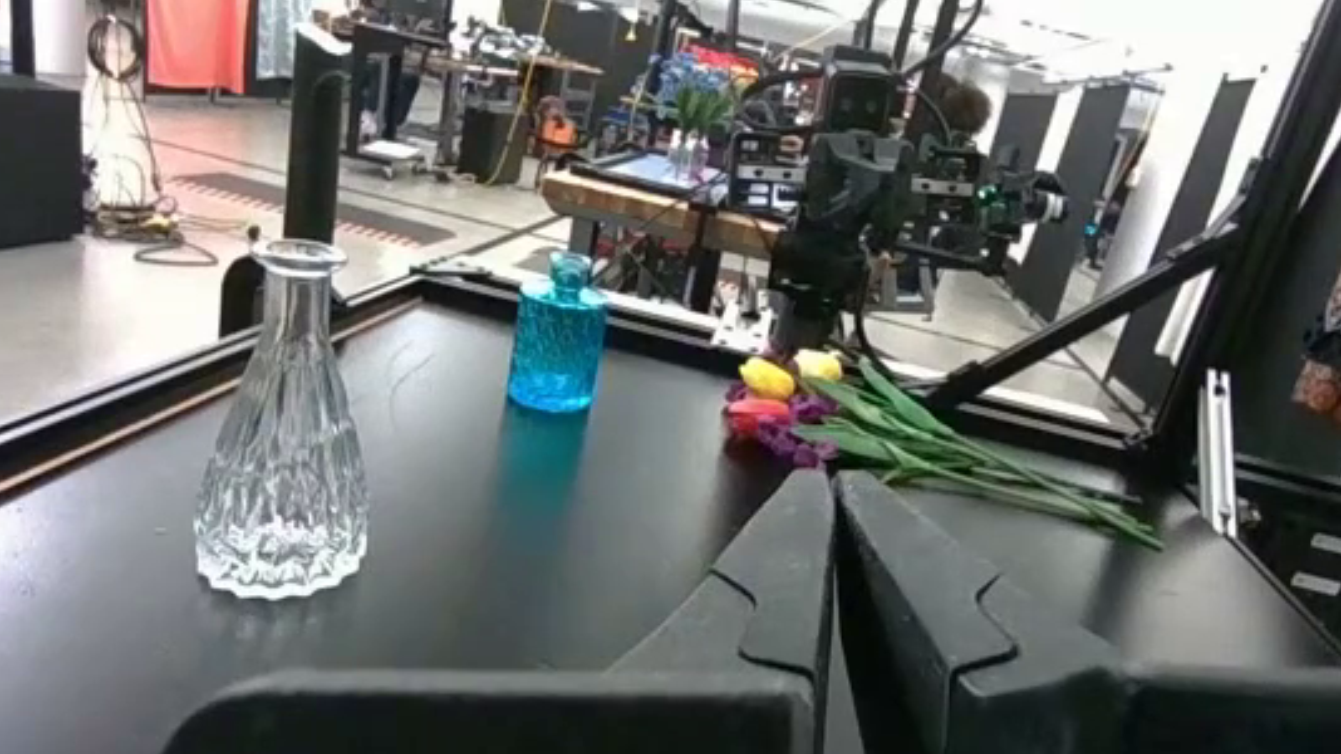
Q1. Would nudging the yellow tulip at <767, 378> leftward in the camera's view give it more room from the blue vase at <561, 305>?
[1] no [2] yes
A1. [1]

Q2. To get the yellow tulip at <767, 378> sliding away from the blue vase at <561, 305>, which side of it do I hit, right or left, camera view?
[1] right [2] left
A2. [2]

